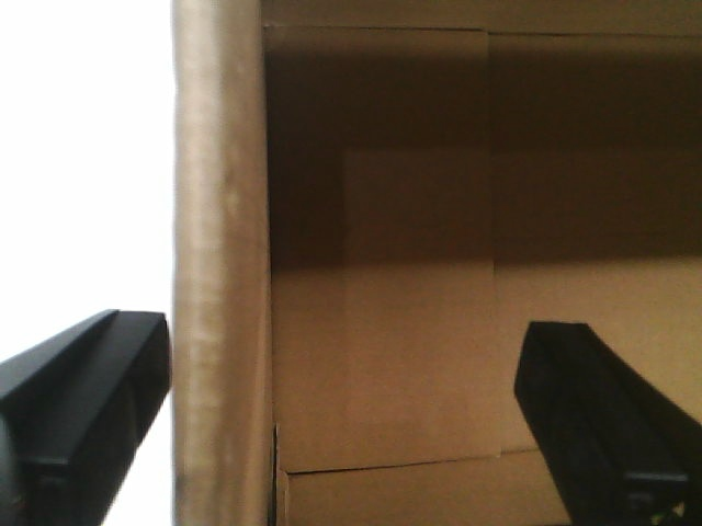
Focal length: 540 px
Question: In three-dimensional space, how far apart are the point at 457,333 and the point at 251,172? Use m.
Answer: 0.28

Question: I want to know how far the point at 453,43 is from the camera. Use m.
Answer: 0.33

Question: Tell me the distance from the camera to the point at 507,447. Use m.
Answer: 0.33

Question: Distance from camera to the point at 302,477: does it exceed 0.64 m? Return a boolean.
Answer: false

